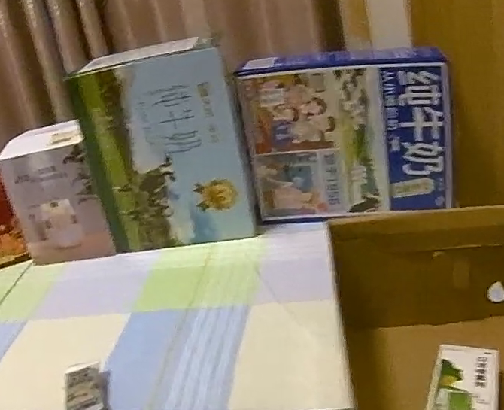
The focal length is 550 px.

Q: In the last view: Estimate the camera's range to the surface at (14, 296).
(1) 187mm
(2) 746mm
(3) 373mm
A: 2
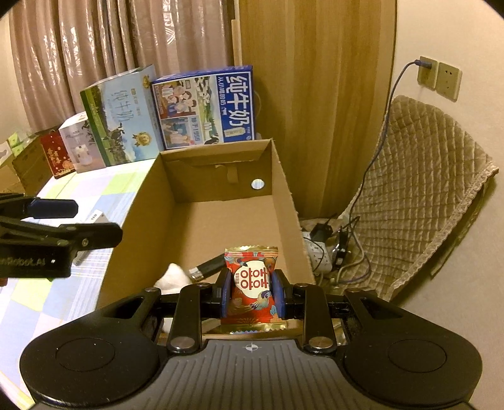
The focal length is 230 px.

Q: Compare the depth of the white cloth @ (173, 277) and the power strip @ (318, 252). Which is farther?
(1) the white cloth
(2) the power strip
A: 2
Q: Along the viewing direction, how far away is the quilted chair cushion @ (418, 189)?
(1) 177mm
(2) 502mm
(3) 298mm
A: 2
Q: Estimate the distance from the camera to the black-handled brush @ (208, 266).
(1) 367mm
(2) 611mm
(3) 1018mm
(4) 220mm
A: 1
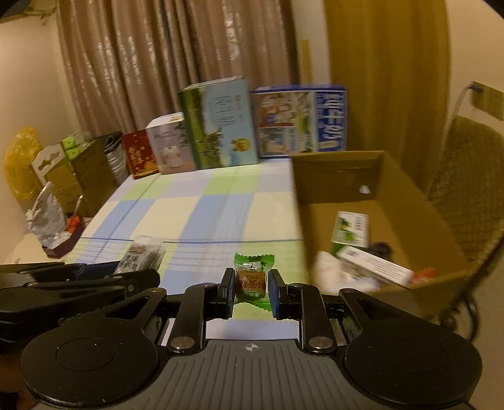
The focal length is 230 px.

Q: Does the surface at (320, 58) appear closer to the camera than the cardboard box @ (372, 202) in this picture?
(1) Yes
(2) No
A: 2
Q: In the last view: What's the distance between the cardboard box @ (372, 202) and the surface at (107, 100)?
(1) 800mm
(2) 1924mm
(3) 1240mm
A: 2
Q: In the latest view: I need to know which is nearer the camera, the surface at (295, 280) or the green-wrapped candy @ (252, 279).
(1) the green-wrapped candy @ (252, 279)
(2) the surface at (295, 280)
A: 1
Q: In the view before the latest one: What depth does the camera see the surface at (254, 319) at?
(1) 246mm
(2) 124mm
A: 2
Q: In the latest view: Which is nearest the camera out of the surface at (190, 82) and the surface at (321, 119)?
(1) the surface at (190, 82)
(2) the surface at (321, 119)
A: 2
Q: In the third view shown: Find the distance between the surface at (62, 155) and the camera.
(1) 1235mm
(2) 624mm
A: 1
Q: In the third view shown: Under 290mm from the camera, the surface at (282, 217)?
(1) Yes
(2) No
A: 2
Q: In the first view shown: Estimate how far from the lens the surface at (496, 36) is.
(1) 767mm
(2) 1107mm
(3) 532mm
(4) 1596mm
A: 1
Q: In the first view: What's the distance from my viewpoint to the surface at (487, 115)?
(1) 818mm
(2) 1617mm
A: 1
